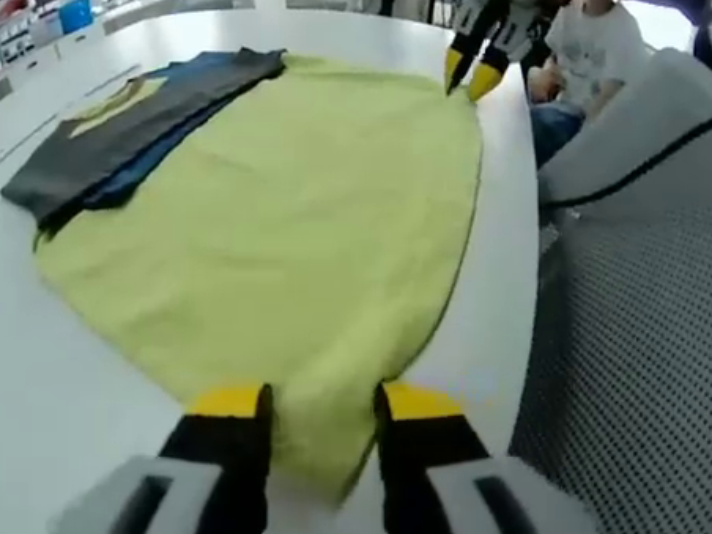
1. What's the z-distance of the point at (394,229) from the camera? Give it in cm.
around 18.3 cm
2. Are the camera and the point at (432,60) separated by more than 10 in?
yes
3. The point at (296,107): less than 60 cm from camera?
yes
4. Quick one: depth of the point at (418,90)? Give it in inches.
around 12.1 in
